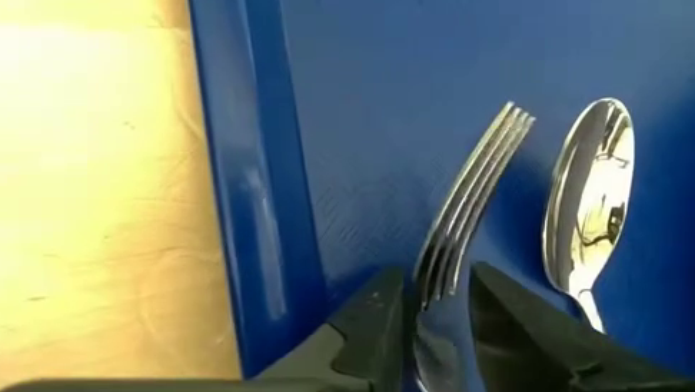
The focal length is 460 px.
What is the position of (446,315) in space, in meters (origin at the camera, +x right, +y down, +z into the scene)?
(0.025, 0.030, 0.114)

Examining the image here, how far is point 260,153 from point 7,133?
0.150 ft

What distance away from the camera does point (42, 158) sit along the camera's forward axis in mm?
93

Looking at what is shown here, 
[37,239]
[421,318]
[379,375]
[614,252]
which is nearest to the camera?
[379,375]

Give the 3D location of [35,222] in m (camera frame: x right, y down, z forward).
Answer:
(-0.058, 0.005, 0.091)

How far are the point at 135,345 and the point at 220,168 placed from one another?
1.54 inches

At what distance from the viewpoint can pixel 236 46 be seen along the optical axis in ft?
0.341

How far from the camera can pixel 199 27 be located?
3.91 inches

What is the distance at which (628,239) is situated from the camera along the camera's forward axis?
0.453 ft

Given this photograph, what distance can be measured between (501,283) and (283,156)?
55mm

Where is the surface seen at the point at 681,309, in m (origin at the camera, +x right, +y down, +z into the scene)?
(0.110, 0.037, 0.141)

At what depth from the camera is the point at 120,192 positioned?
0.097 m

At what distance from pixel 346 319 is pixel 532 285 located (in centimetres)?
7.1

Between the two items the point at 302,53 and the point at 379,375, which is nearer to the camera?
the point at 379,375

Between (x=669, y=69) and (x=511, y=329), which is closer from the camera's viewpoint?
(x=511, y=329)

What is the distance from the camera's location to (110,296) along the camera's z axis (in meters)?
0.094

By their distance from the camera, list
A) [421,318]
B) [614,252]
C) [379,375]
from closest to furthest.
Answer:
[379,375] < [421,318] < [614,252]

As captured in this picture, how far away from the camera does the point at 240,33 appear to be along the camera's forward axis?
0.105 m

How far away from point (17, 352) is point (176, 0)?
0.251 ft

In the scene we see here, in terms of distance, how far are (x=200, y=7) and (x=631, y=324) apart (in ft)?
0.478

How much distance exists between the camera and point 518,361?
0.230ft

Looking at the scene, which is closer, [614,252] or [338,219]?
[338,219]

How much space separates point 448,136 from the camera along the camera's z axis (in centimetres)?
12.3
